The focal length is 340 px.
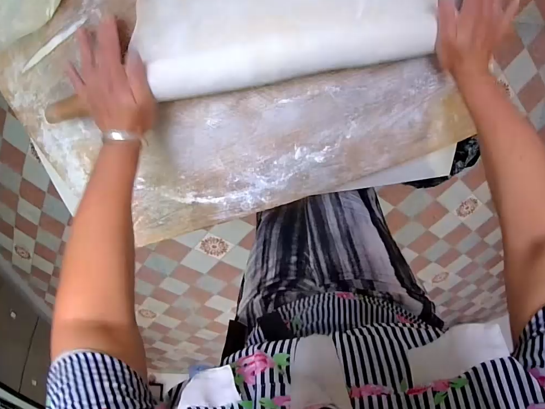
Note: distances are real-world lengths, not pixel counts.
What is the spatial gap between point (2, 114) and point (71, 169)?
899 mm

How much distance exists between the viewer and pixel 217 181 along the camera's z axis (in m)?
0.529

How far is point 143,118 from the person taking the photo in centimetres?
36.7

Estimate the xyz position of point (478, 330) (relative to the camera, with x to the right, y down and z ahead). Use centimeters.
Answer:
(15.7, 10.7, 21.5)

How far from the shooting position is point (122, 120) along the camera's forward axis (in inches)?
13.96

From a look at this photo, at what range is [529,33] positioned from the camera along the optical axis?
844 millimetres

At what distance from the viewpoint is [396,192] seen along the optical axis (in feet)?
4.452

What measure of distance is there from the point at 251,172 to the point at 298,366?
1.034 ft

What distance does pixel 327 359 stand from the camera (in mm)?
278

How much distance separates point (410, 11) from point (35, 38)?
1.666ft

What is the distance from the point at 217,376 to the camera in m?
0.257

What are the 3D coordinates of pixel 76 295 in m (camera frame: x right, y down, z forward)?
(-0.194, 0.097, 0.285)

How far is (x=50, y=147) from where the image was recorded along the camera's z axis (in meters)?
0.470

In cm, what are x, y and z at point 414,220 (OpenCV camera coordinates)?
(64.9, 8.9, 146.0)

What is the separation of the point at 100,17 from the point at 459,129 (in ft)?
1.837

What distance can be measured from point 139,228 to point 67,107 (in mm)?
277

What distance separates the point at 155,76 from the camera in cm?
38.6
